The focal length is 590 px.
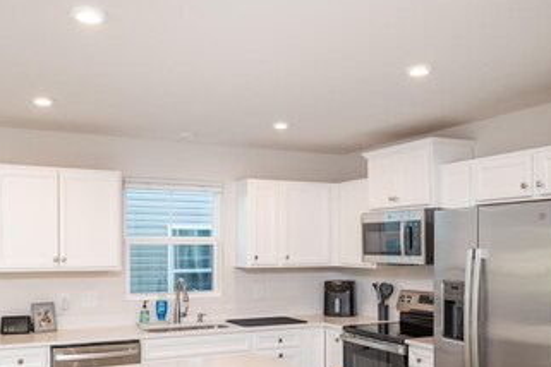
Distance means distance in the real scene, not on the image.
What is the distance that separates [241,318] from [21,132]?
2.37 metres

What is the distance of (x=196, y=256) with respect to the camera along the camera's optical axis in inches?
203

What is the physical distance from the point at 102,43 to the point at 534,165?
2.47 m

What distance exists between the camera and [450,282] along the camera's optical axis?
3.54 m

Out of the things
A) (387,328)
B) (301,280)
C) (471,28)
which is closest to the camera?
(471,28)

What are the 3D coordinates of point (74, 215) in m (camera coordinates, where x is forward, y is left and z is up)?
(4.32, 1.49, -0.24)

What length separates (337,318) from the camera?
5.22 meters

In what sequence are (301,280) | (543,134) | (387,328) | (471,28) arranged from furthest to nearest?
(301,280)
(387,328)
(543,134)
(471,28)

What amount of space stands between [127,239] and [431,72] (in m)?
2.85

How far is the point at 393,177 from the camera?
4.46 m

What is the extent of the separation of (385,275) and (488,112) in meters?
1.74

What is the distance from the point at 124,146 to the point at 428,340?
2816 millimetres

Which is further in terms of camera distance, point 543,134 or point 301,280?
point 301,280

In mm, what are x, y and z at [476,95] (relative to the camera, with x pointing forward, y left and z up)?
(3618, -1209, 521)

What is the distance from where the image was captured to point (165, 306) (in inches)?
190

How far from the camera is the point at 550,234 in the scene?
2978 mm

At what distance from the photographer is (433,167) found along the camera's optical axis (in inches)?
164

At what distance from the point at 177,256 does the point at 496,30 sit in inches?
131

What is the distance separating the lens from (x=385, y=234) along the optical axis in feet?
14.8

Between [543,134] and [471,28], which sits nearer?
[471,28]

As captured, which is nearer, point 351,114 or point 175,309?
point 351,114

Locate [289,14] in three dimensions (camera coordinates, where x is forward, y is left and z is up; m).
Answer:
(2.40, -0.05, 0.66)

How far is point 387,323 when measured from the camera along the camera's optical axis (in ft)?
15.6
